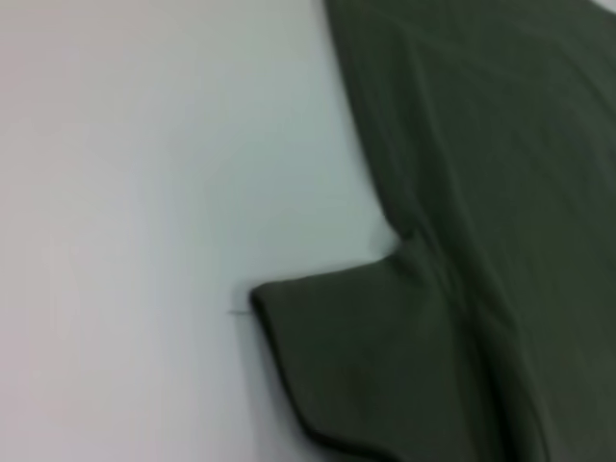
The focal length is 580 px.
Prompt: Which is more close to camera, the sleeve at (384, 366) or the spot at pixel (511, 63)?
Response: Looking at the sleeve at (384, 366) and the spot at pixel (511, 63), what sits nearer the lens is the sleeve at (384, 366).

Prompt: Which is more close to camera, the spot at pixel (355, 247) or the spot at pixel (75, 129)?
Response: Looking at the spot at pixel (355, 247) and the spot at pixel (75, 129), what sits nearer the lens is the spot at pixel (75, 129).

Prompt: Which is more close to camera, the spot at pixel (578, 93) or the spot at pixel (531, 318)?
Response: Looking at the spot at pixel (578, 93) and the spot at pixel (531, 318), what sits nearer the lens is the spot at pixel (531, 318).

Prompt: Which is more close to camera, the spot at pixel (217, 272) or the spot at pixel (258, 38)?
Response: Looking at the spot at pixel (217, 272) and the spot at pixel (258, 38), what sits nearer the lens is the spot at pixel (217, 272).

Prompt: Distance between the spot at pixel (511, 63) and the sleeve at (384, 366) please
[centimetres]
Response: The estimated distance from the sleeve at (384, 366) to the spot at pixel (511, 63) is 32.2cm.

